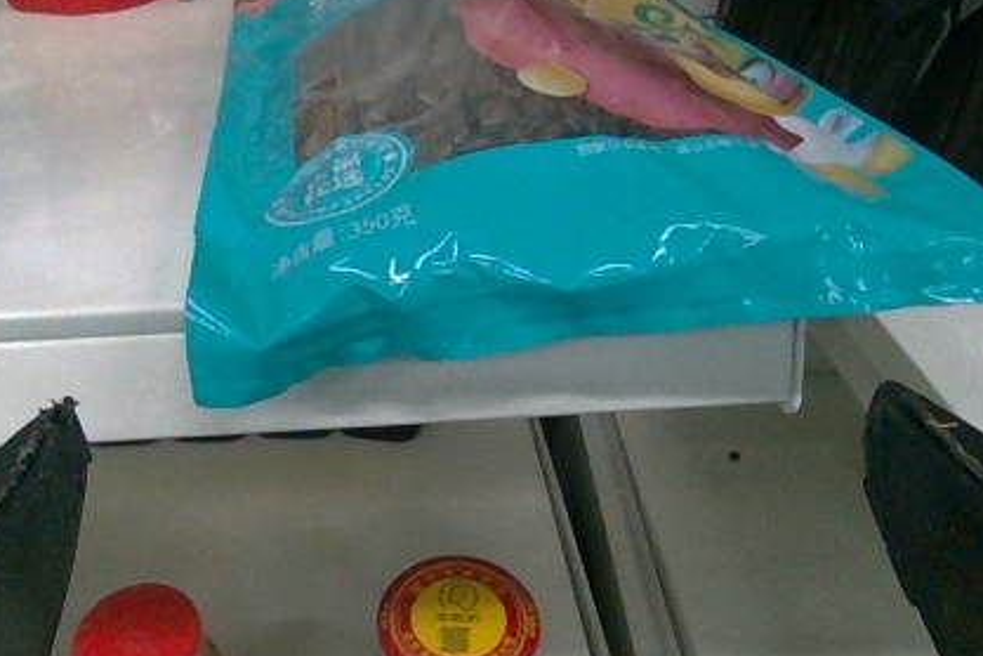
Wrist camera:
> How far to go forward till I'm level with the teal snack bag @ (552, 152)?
143 millimetres.
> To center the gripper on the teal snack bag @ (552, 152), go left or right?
Right.
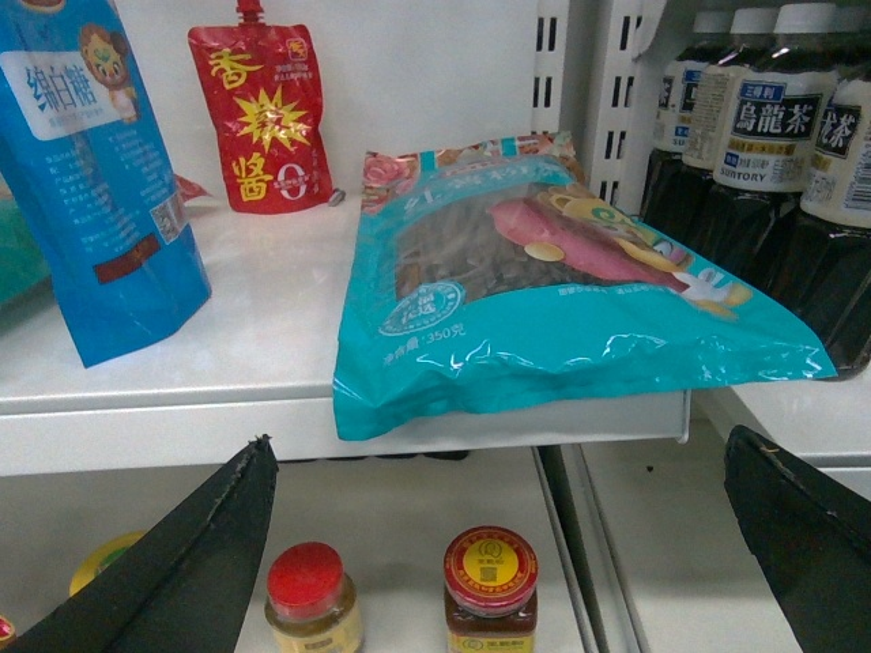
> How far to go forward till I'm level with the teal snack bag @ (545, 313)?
131 millimetres.
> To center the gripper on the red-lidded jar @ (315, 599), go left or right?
Left.
